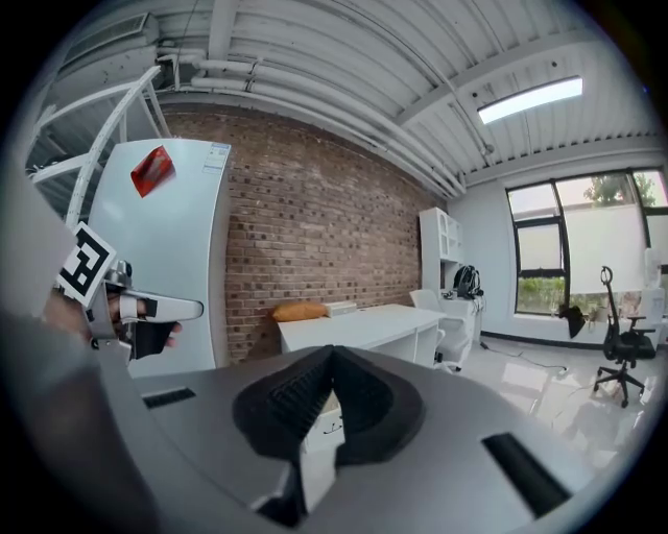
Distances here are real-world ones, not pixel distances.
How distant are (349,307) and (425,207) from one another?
6.595 feet

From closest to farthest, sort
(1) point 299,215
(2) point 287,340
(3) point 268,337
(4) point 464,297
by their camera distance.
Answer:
(2) point 287,340 → (3) point 268,337 → (1) point 299,215 → (4) point 464,297

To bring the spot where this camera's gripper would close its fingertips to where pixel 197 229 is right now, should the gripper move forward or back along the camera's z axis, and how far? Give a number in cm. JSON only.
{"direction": "forward", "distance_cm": 27.3}

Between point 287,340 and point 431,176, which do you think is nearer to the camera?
point 287,340

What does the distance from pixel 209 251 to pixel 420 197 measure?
2557mm

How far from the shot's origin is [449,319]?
1.489 metres

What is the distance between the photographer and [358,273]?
1441 millimetres

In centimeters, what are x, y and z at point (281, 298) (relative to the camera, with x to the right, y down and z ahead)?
(-39.6, 21.8, 108.9)

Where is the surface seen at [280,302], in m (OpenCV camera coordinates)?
(-0.403, 0.248, 1.084)

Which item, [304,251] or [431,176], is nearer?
[304,251]

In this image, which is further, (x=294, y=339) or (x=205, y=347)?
(x=294, y=339)

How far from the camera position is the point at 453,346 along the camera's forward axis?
1.086 metres

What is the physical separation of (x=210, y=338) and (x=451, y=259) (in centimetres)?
251.6

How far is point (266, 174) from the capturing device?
3.389 ft

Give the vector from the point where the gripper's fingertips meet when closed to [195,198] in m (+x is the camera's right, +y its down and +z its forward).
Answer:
(-0.433, -0.274, 0.264)

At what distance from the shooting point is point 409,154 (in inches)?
61.10

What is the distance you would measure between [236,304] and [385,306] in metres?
1.318

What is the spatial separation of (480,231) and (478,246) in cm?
27.7

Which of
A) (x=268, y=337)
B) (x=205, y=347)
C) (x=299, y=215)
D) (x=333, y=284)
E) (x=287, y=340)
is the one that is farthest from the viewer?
(x=333, y=284)

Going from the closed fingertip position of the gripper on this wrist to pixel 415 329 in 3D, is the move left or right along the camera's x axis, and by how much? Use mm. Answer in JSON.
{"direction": "right", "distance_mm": 511}

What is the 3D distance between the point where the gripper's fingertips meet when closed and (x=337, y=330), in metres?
0.815

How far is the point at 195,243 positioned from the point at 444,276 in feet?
9.368

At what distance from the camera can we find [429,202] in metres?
2.209

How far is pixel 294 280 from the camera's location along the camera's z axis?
1142 millimetres

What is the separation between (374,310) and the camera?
135.2cm

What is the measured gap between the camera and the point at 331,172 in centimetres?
131.7

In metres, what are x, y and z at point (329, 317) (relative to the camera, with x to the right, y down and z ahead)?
(-0.049, 0.355, 1.107)
